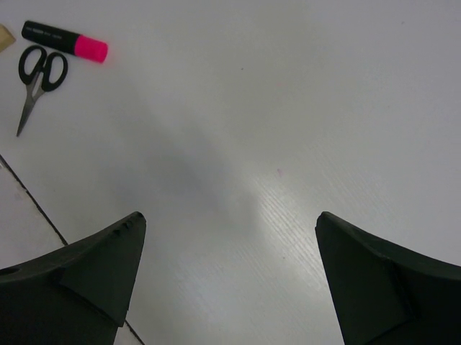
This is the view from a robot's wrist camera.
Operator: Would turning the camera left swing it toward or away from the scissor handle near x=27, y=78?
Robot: toward
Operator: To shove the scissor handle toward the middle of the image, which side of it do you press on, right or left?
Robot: left
